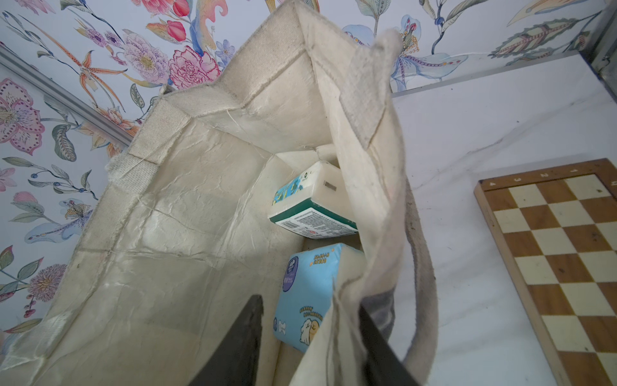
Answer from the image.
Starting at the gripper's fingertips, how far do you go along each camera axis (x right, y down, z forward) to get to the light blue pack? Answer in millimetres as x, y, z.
[13, 37, 150]
